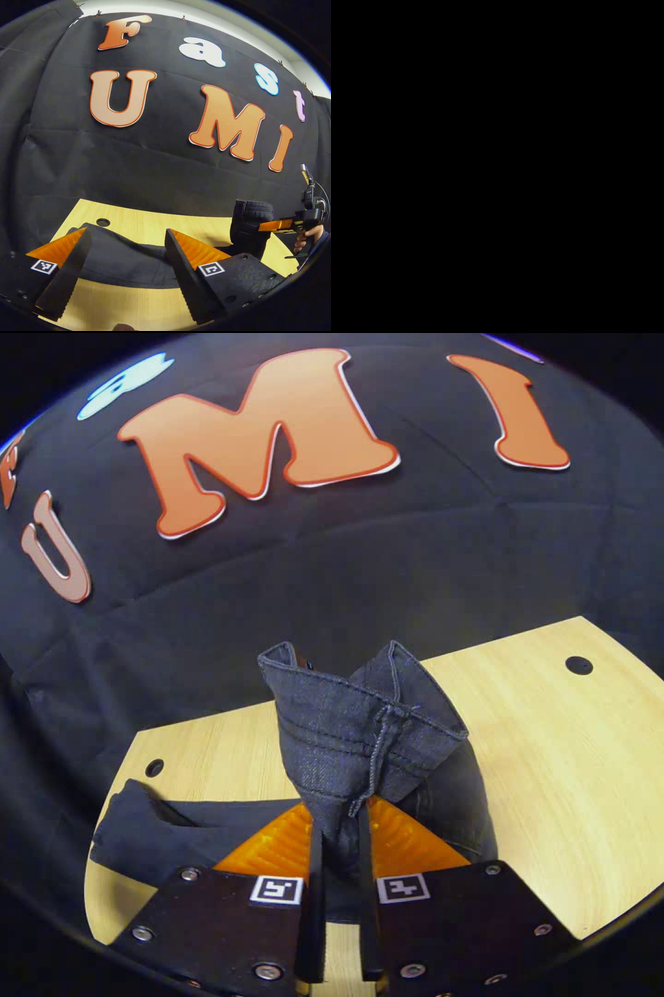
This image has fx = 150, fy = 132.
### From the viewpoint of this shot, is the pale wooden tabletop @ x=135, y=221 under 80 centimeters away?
yes

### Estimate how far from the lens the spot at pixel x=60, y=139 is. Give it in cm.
I'd estimate 56.6 centimeters.

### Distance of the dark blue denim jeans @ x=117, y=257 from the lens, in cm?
34.9 centimeters or so.

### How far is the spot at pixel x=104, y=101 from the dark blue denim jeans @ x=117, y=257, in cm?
Close to 69.1 centimeters.

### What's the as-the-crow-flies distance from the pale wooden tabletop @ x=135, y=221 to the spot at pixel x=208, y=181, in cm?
It's about 39.0 centimeters.

